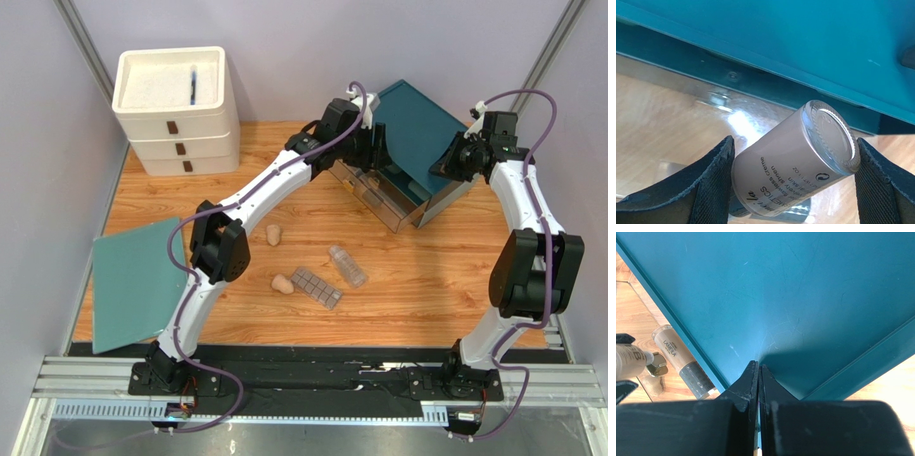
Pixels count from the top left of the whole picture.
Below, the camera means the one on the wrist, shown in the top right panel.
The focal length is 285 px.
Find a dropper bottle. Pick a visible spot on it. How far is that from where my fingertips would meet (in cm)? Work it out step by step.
Where the fingertips would meet: pixel (796, 145), depth ≈ 14.9 cm
Dropper bottle: pixel (790, 175), depth ≈ 11.7 cm
Forward = object depth − fingertip depth = 11.7 − 14.9 = -3.2 cm
Right of the fingertips ≈ -0.2 cm
Down from the fingertips ≈ 0.8 cm
Straight-line distance = √(forward² + right² + down²) = √((-3.2)² + (-0.2)² + 0.8²) = 3.3 cm
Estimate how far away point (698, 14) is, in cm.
15.8
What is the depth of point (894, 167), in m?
0.106
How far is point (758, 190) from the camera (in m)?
0.127
